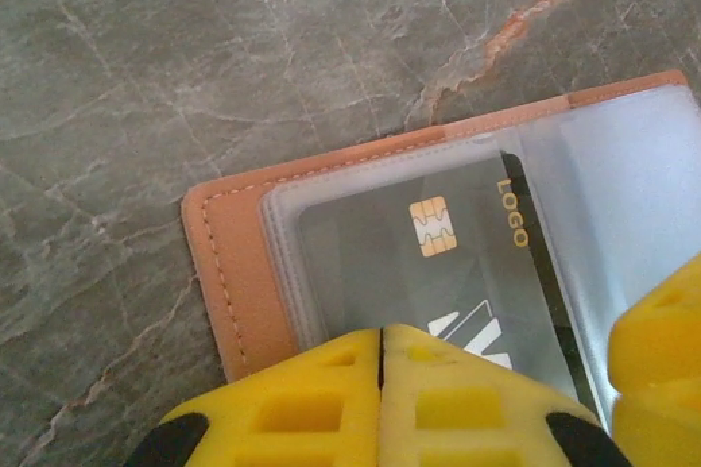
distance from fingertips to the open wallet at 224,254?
Approximately 1.3 in.
